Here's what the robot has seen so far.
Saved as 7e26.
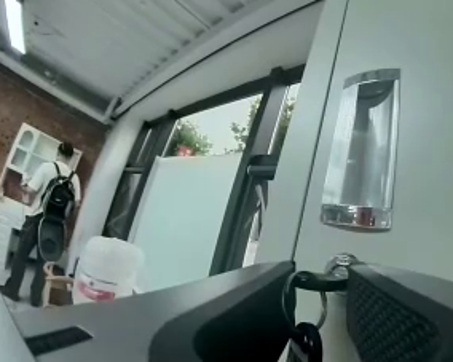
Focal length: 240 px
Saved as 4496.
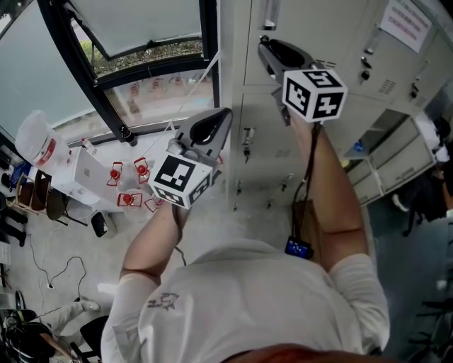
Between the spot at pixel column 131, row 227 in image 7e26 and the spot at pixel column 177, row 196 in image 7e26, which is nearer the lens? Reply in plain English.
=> Looks like the spot at pixel column 177, row 196 in image 7e26.
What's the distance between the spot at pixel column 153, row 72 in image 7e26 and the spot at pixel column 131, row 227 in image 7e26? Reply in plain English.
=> Approximately 1.67m.
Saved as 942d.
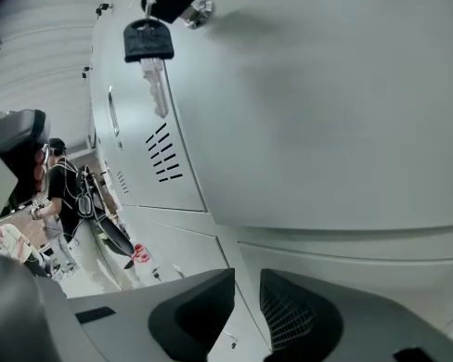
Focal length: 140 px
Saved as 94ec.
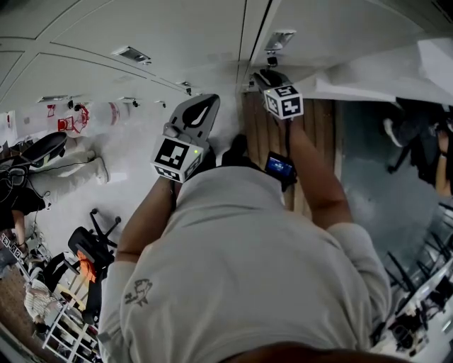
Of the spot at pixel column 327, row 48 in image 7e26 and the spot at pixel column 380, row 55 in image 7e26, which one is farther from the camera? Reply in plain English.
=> The spot at pixel column 327, row 48 in image 7e26 is deeper.
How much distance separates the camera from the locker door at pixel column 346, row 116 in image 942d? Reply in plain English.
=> The depth is 0.04m.
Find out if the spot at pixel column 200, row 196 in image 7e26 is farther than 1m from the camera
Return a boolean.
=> true
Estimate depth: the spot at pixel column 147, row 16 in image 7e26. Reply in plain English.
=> Somewhere near 1.86m.
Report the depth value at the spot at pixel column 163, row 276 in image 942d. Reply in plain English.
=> About 0.56m.
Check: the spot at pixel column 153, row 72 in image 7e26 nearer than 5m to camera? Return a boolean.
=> true
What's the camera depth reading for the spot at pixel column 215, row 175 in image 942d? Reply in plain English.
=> About 0.10m from the camera.
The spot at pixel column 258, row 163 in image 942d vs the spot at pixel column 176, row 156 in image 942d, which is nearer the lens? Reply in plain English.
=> The spot at pixel column 258, row 163 in image 942d.
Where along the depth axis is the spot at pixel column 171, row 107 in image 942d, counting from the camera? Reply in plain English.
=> It's roughly 0.13m from the lens.
